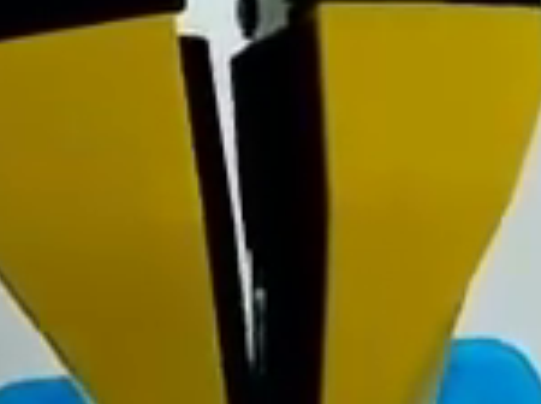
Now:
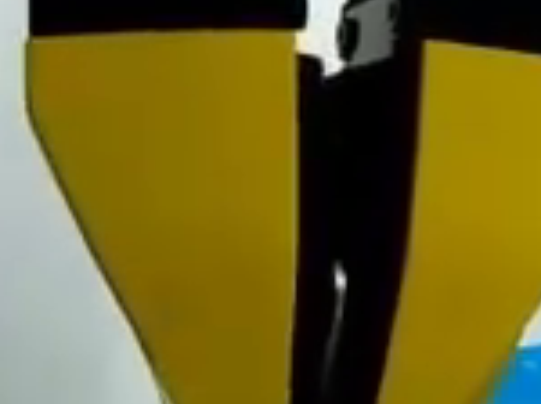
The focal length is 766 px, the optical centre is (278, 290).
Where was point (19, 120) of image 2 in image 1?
out of view
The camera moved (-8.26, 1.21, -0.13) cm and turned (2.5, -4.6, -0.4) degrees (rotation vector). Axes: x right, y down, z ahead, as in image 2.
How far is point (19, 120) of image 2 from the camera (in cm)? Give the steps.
In image 1: out of view, so can't triangulate
Estimated depth ≈ 33.2 cm
